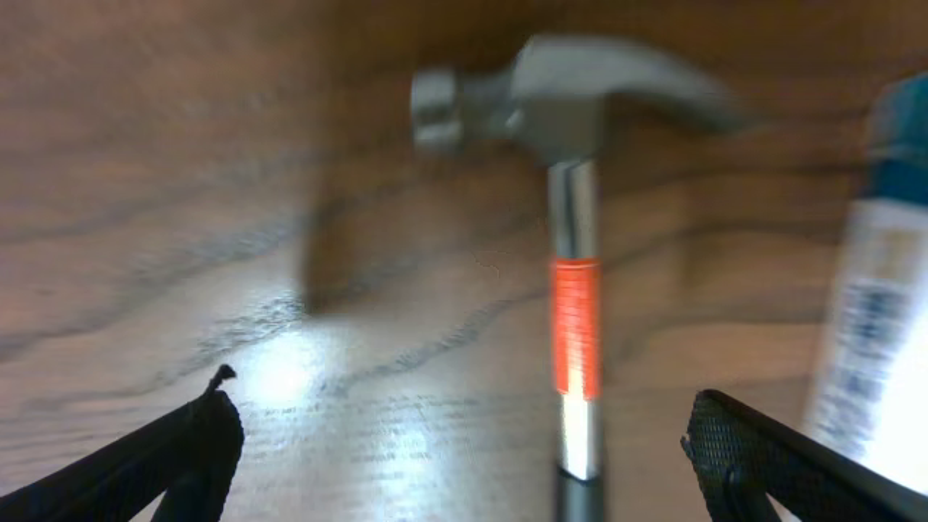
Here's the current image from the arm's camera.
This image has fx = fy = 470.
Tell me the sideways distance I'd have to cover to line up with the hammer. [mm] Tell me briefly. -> Estimate: 14 mm to the right.
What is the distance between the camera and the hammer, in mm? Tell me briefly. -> Looks like 88 mm.
